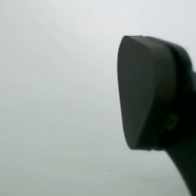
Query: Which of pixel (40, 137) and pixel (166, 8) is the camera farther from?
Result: pixel (166, 8)
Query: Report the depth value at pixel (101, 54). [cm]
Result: 30.6
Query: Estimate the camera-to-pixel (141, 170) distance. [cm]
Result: 23.2
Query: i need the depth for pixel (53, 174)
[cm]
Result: 23.5
